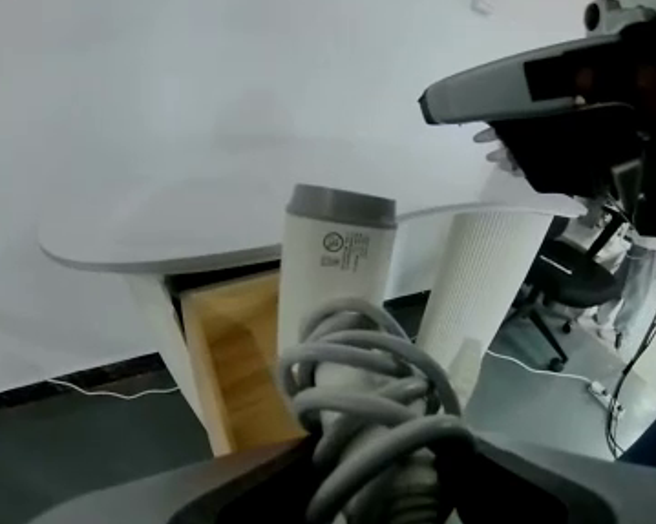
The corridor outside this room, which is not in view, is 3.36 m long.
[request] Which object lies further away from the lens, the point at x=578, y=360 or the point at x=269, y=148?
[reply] point at x=578, y=360
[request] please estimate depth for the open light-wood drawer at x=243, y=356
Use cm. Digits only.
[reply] 42.3
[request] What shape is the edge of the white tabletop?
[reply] The tabletop has a curved, rounded edge.
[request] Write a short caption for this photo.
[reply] A robot's wrist camera looks toward a white table with a rounded top and an open wooden drawer.
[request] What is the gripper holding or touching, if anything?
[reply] A white cylinder with a grey end
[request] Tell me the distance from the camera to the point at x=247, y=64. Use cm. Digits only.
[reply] 68.0
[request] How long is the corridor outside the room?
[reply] The corridor is 3.36 m long.
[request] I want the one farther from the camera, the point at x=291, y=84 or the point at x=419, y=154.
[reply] point at x=419, y=154
